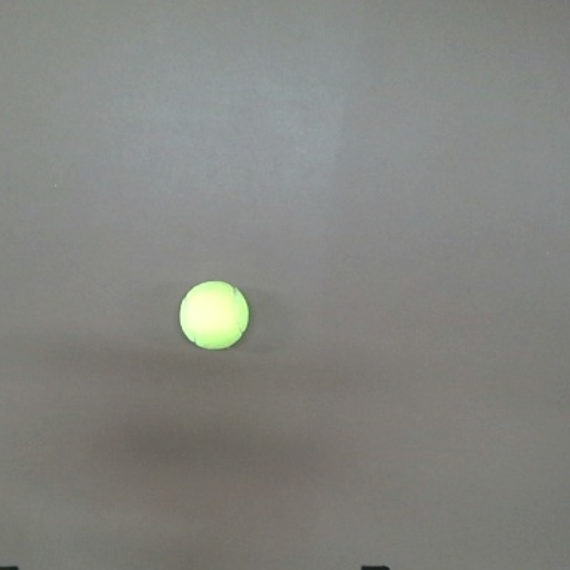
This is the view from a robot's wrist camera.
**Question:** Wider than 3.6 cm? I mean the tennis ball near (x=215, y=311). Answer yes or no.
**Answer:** Yes

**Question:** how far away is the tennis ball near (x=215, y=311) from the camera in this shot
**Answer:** 51.9 cm

